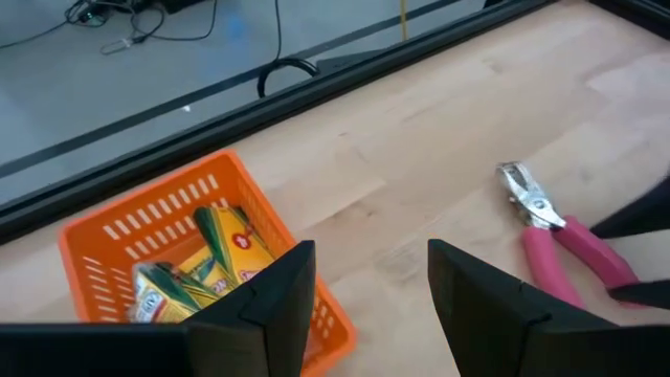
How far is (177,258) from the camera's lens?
0.244 metres

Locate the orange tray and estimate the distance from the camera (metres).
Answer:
[115,226], 0.215 metres

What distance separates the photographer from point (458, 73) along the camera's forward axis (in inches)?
14.50

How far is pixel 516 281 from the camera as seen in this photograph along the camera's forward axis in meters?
0.076

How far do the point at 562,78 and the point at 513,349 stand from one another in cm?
40.2

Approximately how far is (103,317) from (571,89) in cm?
45.0

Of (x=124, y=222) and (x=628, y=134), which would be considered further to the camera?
(x=628, y=134)

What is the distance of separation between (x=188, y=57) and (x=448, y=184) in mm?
1847

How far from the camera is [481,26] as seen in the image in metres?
0.403

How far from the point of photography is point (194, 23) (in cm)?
192.8

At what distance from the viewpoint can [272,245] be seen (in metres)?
0.224

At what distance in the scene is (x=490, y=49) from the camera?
39.3 centimetres

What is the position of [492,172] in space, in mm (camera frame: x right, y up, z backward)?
(135, 17, -296)

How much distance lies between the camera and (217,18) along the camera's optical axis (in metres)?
1.959

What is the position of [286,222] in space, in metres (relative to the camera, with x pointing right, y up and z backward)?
(-0.040, -0.024, -0.265)

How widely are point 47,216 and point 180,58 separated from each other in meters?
1.762

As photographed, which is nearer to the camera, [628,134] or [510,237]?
[510,237]
